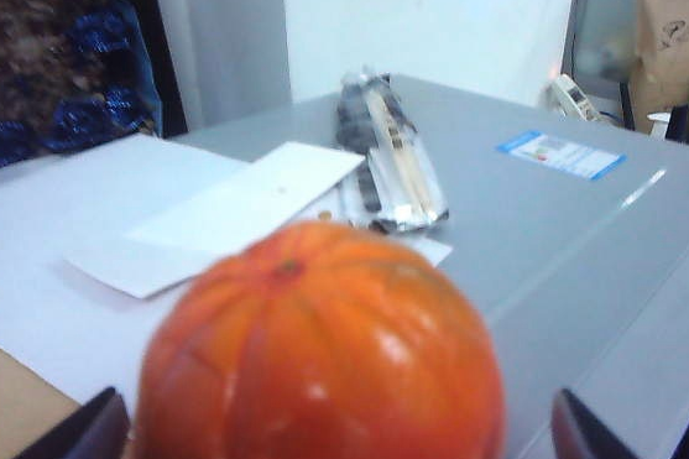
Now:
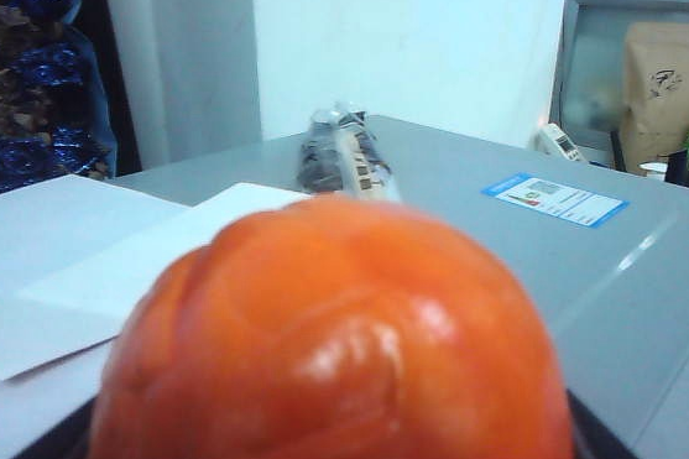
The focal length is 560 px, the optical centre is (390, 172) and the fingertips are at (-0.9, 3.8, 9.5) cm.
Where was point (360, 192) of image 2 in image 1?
[393, 151]
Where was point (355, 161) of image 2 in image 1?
[386, 122]
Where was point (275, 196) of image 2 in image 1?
[319, 155]
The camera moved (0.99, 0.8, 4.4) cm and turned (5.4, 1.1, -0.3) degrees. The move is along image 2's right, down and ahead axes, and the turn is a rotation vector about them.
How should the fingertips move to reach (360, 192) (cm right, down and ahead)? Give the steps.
Same point in image 1: (393, 151)
Lens distortion: small
Corrected for the turn = (393, 151) rotated by (-5.4, -1.1, 0.3) degrees = (382, 204)
Shift in x = 382 - 360 = 22 px
Pixels from centre = 382 - 390 = -8 px
Depth = (focal length * move right - pixels from centre * move ahead) / shift = (560 * 0.99 - (-8) * 4.4) / 22 = (554.4 - (-35.2)) / 22 = 589.6 / 22 = 26.8 cm
Right of the camera = (x - centre x) * depth / focal length = (360 - 390) * 26.8 / 560 = -1.4 cm
Down from the camera = (y - centre y) * depth / focal length = (192 - 172) * 26.8 / 560 = 1.0 cm
From the fingertips = (right, down, depth) - fingertips = (-1.4, 1.0, 26.8) - (-0.9, 3.8, 9.5) = (-0.5, -2.8, 17.3) cm
Would the fingertips close on that exact spot? no
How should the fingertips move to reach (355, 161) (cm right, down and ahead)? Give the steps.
Same point in image 1: (386, 122)
Lens distortion: small
Corrected for the turn = (386, 122) rotated by (-5.4, -1.1, 0.3) degrees = (375, 175)
Shift in x = 375 - 355 = 20 px
Pixels from centre = 375 - 390 = -15 px
Depth = (focal length * move right - pixels from centre * move ahead) / shift = (560 * 0.99 - (-15) * 4.4) / 20 = (554.4 - (-66)) / 20 = 620.4 / 20 = 31.0 cm
Right of the camera = (x - centre x) * depth / focal length = (355 - 390) * 31.0 / 560 = -1.9 cm
Down from the camera = (y - centre y) * depth / focal length = (161 - 172) * 31.0 / 560 = -0.6 cm
From the fingertips = (right, down, depth) - fingertips = (-1.9, -0.6, 31.0) - (-0.9, 3.8, 9.5) = (-1.0, -4.4, 21.5) cm
Would the fingertips close on that exact spot? no
